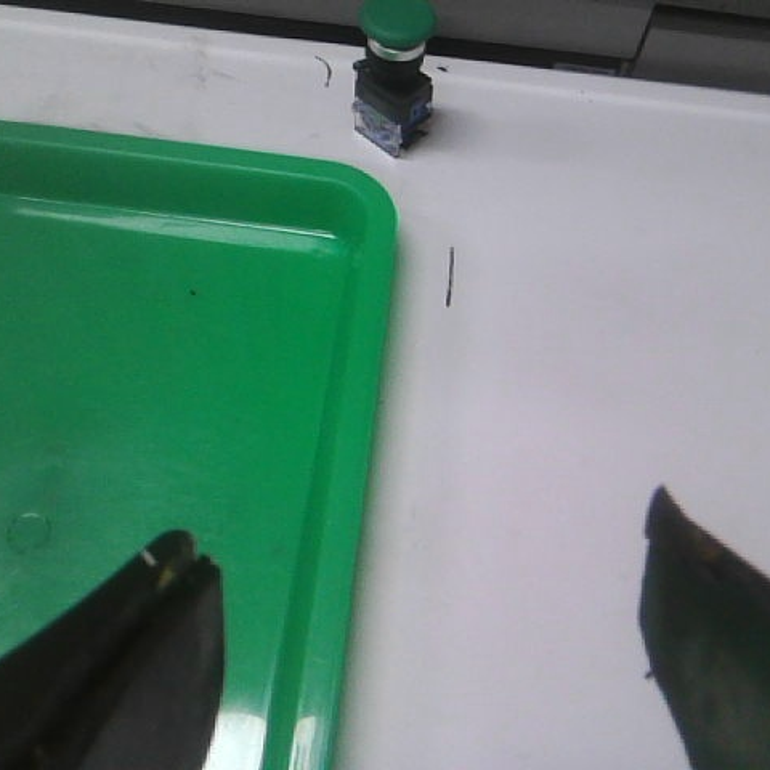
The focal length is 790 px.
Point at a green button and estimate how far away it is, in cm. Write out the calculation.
Pixel: (400, 31)
Edges: (361, 24), (435, 24)
Apparent size = 435 - 361 = 74 px
Actual size ≈ 3.6 cm
Distance from the camera = focal length · actual size / apparent size = 790 · 3.6 / 74 = 38.4 cm
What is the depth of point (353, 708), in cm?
29.4
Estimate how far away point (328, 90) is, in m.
0.467
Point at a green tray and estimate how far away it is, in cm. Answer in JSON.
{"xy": [146, 320], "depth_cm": 37.2}
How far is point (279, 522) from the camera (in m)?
0.327
